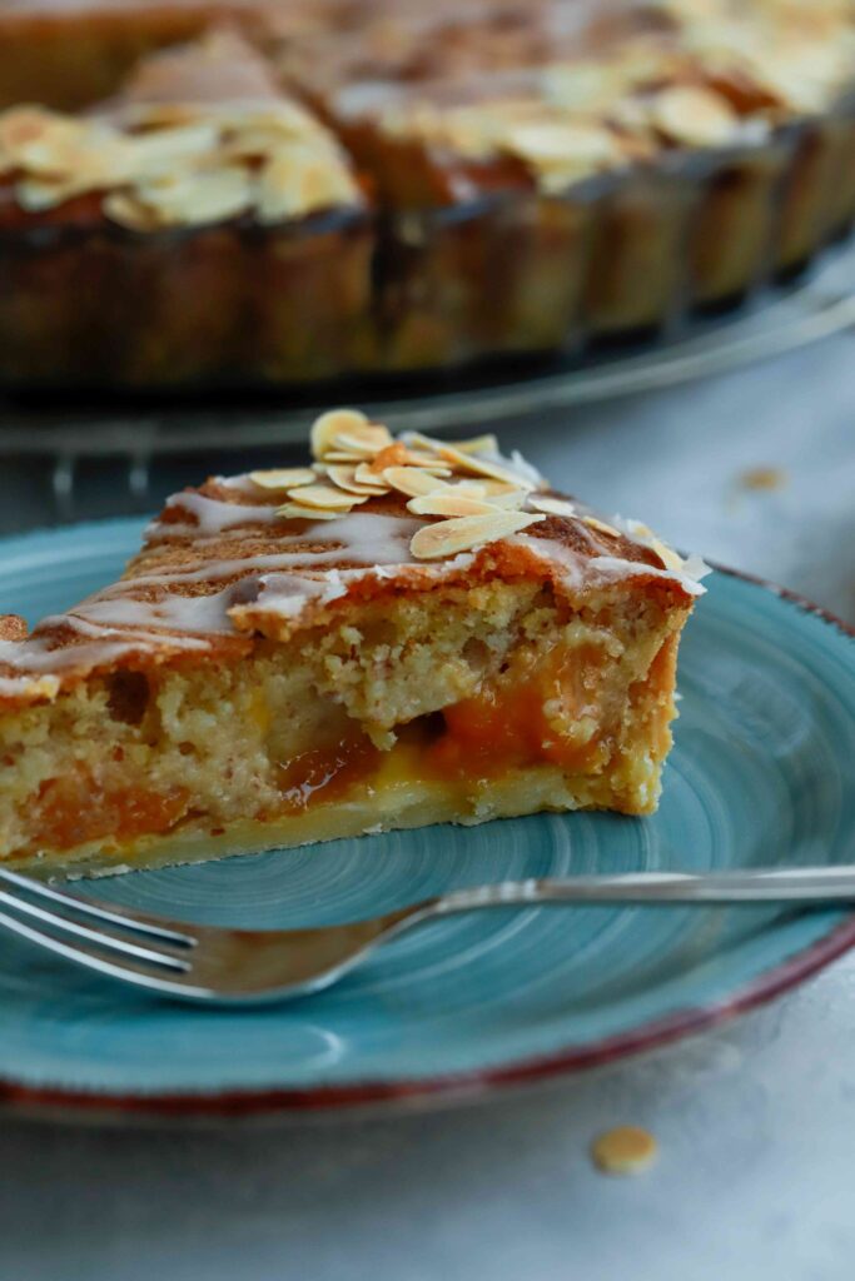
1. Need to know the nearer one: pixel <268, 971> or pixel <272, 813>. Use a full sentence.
Checking pixel <268, 971> against pixel <272, 813>, the one with less depth is pixel <268, 971>.
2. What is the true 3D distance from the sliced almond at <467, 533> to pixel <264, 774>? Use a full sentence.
The distance separating the sliced almond at <467, 533> and pixel <264, 774> is roughly 4.0 cm.
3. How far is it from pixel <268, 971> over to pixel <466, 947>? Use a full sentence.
Pixel <466, 947> lies at a distance from pixel <268, 971> of about 2.4 cm.
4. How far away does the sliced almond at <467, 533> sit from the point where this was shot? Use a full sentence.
The depth of the sliced almond at <467, 533> is 31.0 cm.
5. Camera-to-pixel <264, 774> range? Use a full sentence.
Relative to the camera, pixel <264, 774> sits at a depth of 31.1 cm.
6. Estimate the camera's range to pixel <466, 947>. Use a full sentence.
Relative to the camera, pixel <466, 947> sits at a depth of 27.9 cm.
